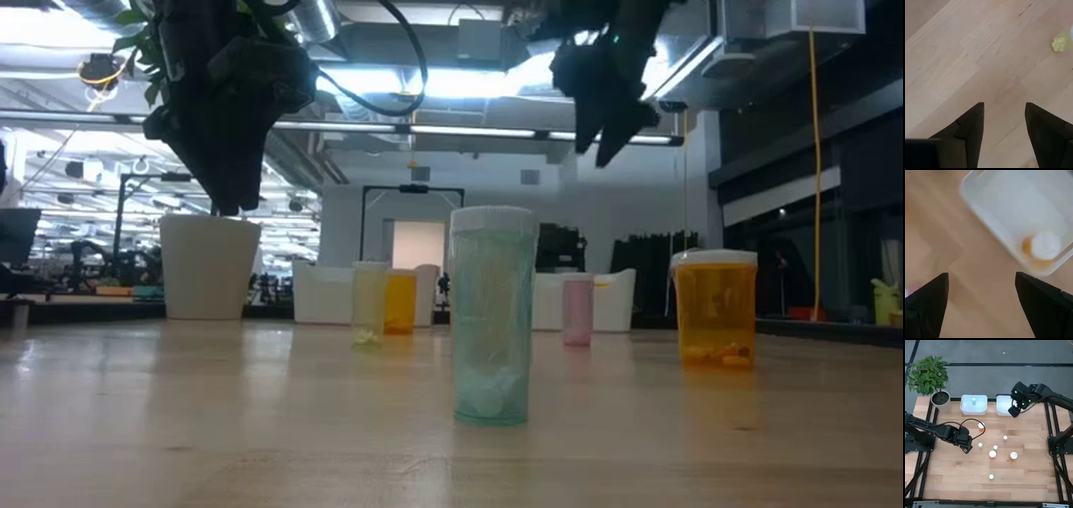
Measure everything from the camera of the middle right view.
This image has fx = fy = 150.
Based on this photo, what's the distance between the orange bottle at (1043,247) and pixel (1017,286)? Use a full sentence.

As the crow flies, the orange bottle at (1043,247) to pixel (1017,286) is 15.5 centimetres.

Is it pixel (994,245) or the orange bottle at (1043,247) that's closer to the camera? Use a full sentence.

Looking at pixel (994,245) and the orange bottle at (1043,247), what sits nearer the lens is the orange bottle at (1043,247).

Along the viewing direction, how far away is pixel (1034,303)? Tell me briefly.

From the lens, pixel (1034,303) is about 8.4 centimetres away.

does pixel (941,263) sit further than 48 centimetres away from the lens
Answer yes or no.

No.

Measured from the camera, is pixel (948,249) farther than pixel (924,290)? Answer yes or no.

Yes.

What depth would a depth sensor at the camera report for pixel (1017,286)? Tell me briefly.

Along the camera's viewing axis, pixel (1017,286) is 10.4 centimetres out.

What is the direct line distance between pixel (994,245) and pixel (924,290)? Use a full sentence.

A string stretched from pixel (994,245) to pixel (924,290) would measure 24.6 centimetres.

